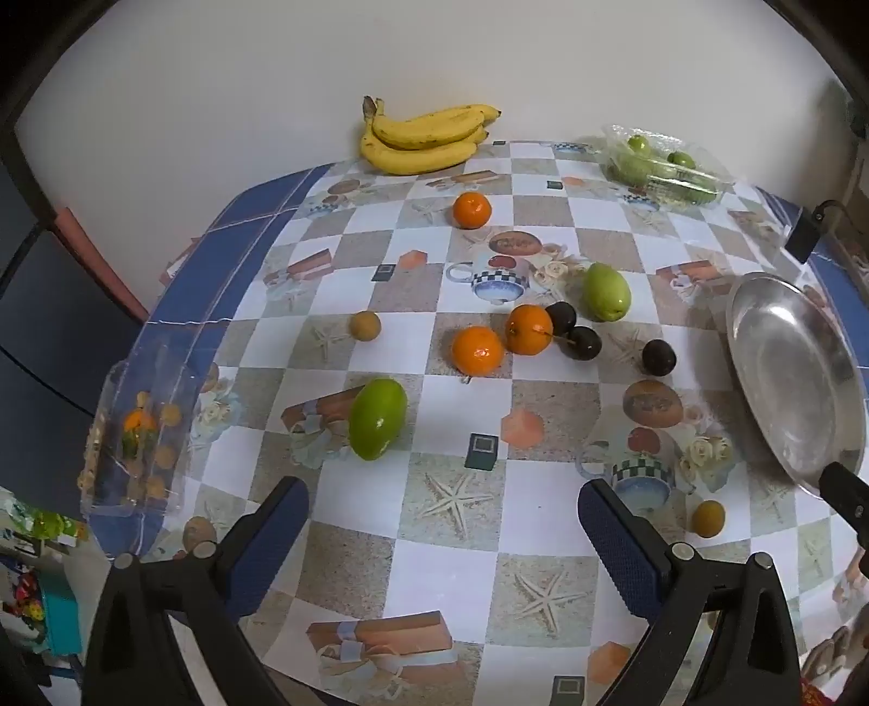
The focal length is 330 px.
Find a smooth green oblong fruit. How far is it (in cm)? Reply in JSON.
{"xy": [378, 408], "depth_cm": 21.4}
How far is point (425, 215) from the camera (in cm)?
35.5
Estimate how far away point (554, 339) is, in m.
0.252
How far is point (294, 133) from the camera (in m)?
0.446
